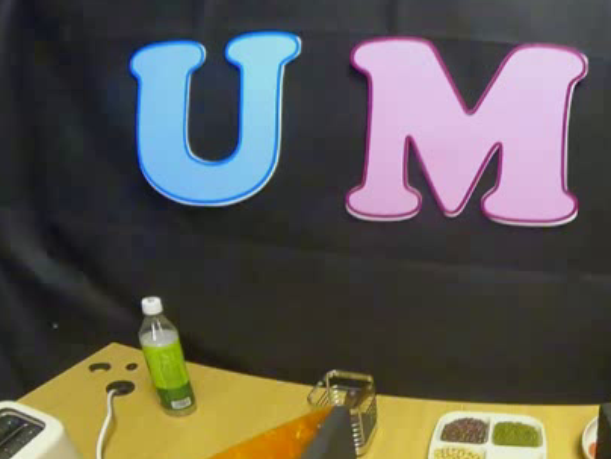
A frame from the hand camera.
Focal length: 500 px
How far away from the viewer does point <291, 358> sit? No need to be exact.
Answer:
889 mm
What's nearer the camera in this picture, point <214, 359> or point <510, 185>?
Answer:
point <510, 185>
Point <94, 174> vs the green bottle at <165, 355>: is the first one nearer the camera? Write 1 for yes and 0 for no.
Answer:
0
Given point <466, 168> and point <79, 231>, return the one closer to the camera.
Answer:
point <466, 168>
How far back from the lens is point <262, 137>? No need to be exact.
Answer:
814 mm
